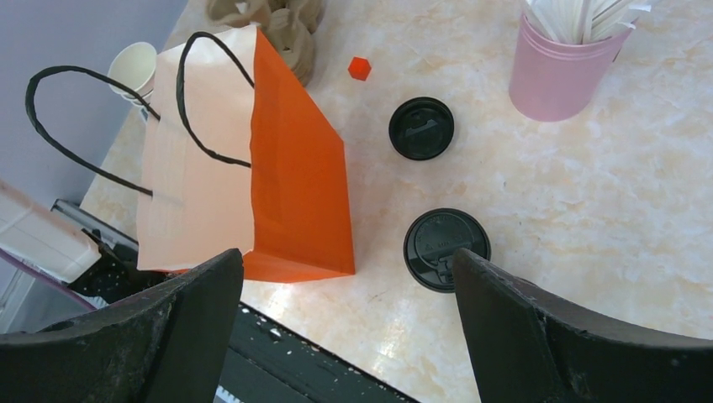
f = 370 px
Q: What distance along the pointing axis separates the jaws from the black lid near [444, 231] (metres)? Digits only.
A: 0.146
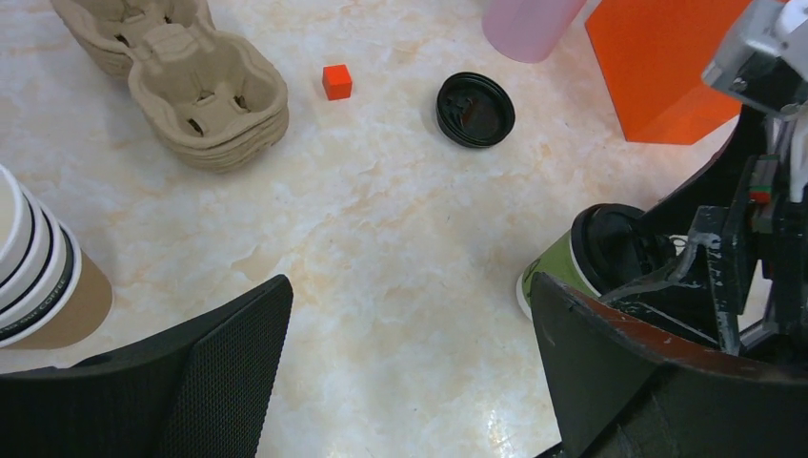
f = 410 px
Q: What distance along the pointing axis separates the jaws from the black lid near [475, 107] (metres)? Digits only.
A: 0.334
